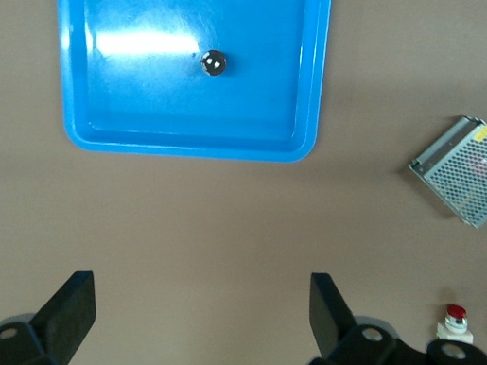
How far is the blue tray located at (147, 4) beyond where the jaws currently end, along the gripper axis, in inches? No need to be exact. In the gripper's forward direction, the gap from the tips to the blue tray located at (147, 4) measures 13 inches.
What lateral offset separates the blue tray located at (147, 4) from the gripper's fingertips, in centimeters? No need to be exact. The left-right offset of the blue tray located at (147, 4) with respect to the end effector is 9 centimeters left.
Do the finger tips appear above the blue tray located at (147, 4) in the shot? No.
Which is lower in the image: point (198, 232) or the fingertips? The fingertips are lower in the image.
